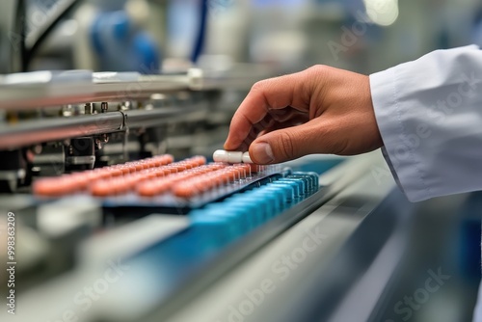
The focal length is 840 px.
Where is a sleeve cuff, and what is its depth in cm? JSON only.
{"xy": [396, 135], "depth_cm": 66.3}
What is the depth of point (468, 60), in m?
0.66
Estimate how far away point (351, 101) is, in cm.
65.9
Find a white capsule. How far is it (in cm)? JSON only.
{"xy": [227, 156], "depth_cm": 66.7}
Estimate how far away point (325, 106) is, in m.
0.67
